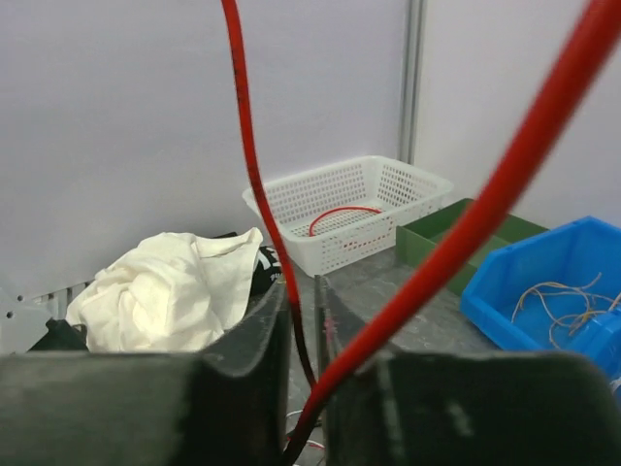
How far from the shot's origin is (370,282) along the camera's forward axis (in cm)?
64.6

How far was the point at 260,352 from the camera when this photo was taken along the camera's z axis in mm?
77

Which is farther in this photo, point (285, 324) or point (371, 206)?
point (371, 206)

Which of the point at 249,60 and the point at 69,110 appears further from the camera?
the point at 249,60

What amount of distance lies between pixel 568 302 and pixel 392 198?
0.397 metres

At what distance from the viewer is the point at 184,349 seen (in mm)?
476

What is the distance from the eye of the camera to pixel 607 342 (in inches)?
15.00

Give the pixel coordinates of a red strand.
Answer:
[254,165]

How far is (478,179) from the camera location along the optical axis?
77.5cm

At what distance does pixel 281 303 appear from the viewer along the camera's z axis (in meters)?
0.115

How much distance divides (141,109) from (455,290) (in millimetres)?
590

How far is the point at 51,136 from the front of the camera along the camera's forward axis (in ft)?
1.898

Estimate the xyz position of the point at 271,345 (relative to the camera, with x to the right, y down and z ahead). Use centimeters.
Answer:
(-0.8, 2.5, 8.4)

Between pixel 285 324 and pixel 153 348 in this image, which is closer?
pixel 285 324

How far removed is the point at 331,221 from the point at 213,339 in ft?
1.315

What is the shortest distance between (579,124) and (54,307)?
0.907 m

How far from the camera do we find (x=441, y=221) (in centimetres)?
73.8

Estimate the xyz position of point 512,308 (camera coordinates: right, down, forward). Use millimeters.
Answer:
(303, 110, 558)
